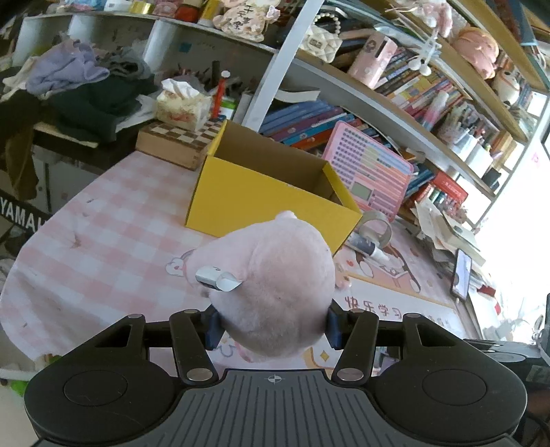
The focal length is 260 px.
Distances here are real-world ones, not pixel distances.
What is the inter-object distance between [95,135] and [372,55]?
686mm

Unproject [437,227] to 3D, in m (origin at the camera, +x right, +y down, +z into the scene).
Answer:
(0.538, -0.034, 0.737)

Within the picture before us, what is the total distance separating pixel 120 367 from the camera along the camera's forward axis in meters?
0.056

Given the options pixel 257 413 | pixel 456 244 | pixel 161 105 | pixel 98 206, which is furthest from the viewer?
pixel 456 244

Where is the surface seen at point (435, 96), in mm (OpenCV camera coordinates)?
(526, -467, 634)

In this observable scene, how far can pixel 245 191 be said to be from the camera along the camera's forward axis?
326mm

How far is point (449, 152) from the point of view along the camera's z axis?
67.4 cm

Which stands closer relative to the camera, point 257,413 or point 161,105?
point 257,413

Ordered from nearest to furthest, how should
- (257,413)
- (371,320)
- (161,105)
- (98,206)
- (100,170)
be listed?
(257,413) < (371,320) < (98,206) < (100,170) < (161,105)

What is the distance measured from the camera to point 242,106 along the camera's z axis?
0.694 meters

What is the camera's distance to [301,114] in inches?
28.28

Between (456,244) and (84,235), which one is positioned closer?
(84,235)

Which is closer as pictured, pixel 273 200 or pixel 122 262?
pixel 122 262

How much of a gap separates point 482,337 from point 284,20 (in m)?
1.034

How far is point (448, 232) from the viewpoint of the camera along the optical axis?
2.267ft

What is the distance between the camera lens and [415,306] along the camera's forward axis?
477mm

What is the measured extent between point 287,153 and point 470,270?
659 mm

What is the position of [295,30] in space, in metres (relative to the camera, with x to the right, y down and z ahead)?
(0.051, -0.525, 0.495)

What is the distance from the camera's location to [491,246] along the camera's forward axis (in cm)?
93.6

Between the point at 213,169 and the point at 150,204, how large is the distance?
132 millimetres

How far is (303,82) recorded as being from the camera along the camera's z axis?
0.813m

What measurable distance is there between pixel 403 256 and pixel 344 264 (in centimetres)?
27.7

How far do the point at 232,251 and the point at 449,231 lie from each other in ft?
2.665
